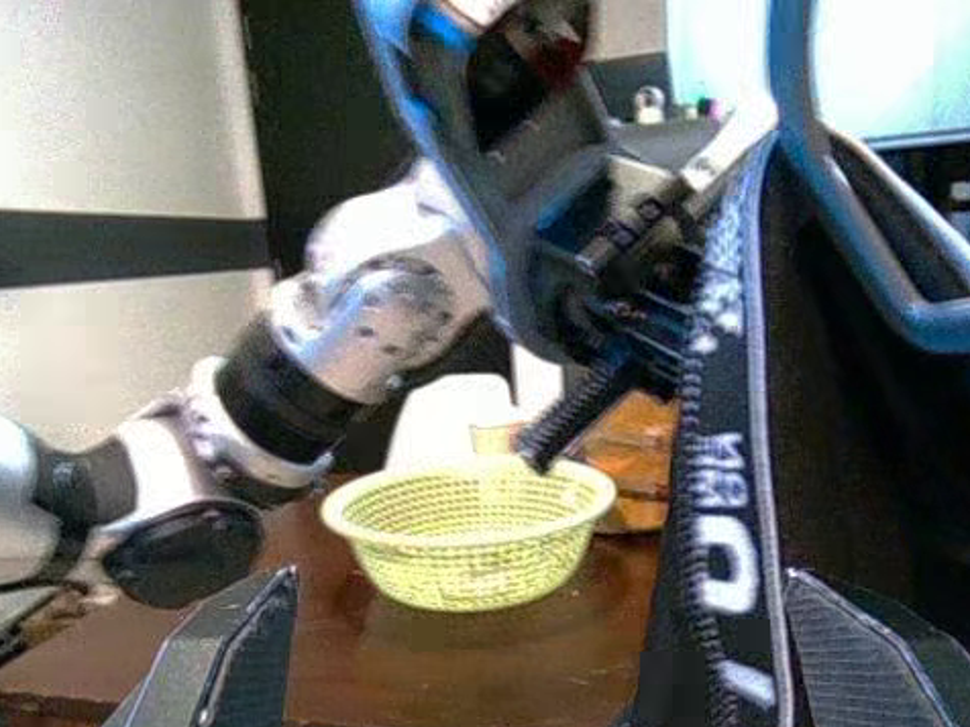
For a two-finger grasp, how wide is the yellow basket? Report lengths in centimeters. Just the number. 24.4
Estimate the camera's range to the yellow basket. Report lengths in centimeters. Just the number. 77.2
